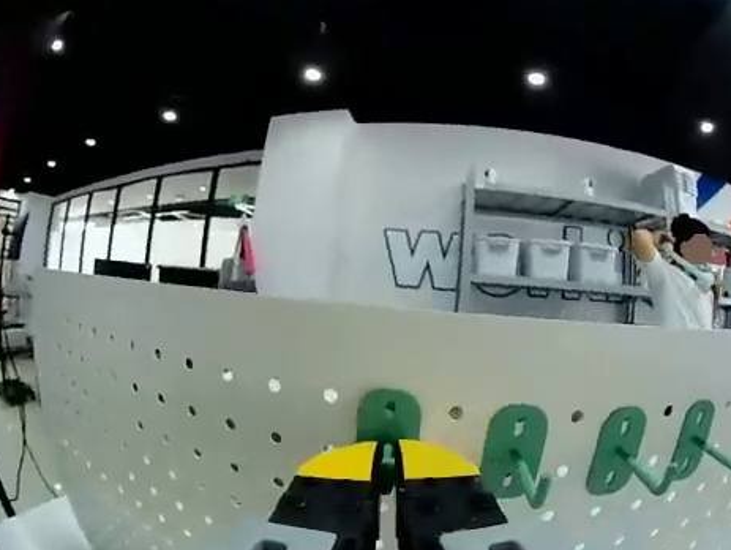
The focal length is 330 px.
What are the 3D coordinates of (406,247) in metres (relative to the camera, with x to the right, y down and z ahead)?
(0.316, -0.214, 2.561)

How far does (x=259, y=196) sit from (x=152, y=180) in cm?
256.0

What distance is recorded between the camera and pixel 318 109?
2.75 m

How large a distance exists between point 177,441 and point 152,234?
4.59 meters

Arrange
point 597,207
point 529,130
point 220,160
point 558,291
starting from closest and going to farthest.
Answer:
point 597,207 < point 558,291 < point 529,130 < point 220,160

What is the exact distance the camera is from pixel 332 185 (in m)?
2.52

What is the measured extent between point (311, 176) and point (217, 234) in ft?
5.17

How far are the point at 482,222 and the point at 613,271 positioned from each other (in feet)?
3.50

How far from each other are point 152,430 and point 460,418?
175 millimetres

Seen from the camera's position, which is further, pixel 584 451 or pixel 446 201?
pixel 446 201

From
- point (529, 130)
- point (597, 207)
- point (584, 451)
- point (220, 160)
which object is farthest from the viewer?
point (220, 160)

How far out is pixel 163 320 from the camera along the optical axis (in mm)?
154

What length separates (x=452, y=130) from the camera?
2.57m

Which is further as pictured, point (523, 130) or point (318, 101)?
point (318, 101)

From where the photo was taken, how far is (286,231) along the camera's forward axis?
255.3 centimetres

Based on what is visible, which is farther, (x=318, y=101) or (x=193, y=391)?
(x=318, y=101)

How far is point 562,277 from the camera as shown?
1792 millimetres

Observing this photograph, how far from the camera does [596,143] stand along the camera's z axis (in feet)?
7.62

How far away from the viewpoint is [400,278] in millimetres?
2554

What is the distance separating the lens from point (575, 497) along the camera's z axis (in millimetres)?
102

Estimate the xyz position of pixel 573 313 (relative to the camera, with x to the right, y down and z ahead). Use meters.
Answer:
(1.591, 0.288, 2.190)

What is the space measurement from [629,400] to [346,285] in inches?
100.12

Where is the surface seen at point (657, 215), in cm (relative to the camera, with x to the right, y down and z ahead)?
(207.5, -45.5, 168.2)
